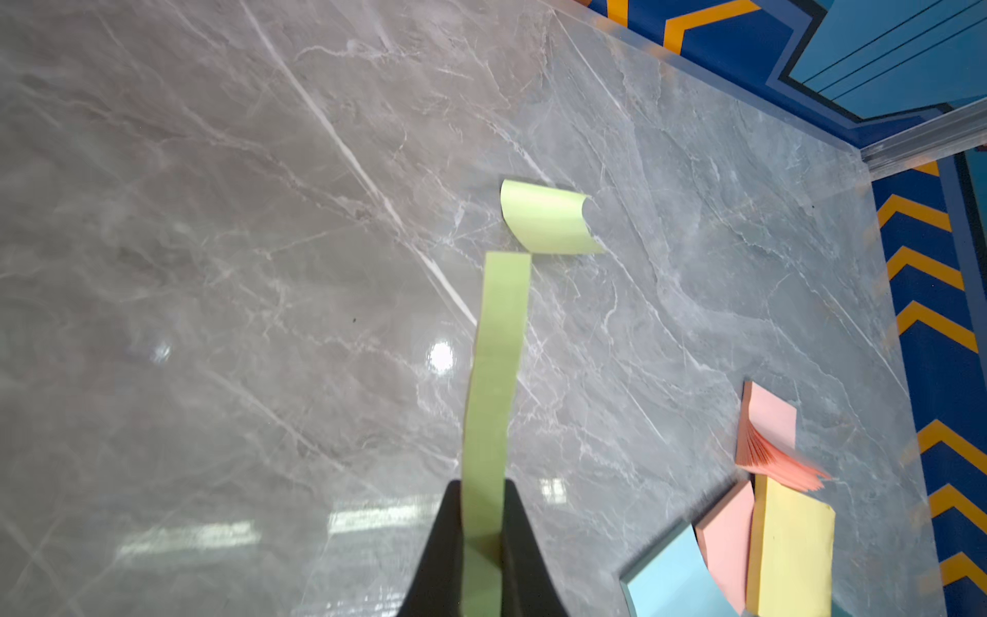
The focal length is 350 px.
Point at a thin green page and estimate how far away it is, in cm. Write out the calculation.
Location: (543, 213)
Edge pixels: (545, 253), (557, 189)
Apparent span = √((557 − 545)² + (253 − 189)²) = 65 px
Physical span ≈ 4.8 cm
Depth = focal length × physical span ÷ apparent span = 350 × 4.8 ÷ 65 = 25.8 cm
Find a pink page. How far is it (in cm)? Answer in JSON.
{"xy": [725, 528], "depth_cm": 29.0}
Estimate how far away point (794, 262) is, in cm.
41.1
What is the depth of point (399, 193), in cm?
22.7
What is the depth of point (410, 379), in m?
0.213
